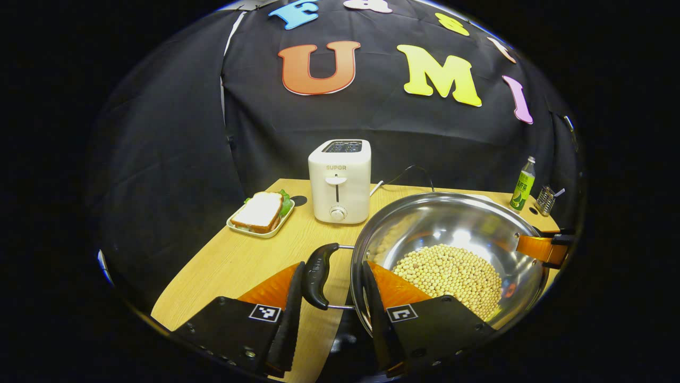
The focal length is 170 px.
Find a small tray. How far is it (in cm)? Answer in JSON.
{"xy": [270, 234], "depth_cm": 30.7}
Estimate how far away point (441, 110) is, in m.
0.476
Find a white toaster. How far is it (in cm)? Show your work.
Location: (338, 160)
Endpoints: (311, 181), (370, 181)
Size in pixels = 370 - 311 = 59 px
True size ≈ 11.2 cm
Distance from the camera = focal length · true size / size in pixels = 170 · 11.2 / 59 = 32.3 cm
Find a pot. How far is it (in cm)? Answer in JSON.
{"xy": [457, 219], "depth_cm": 22.3}
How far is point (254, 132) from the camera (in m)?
0.585
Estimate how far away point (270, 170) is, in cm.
66.9
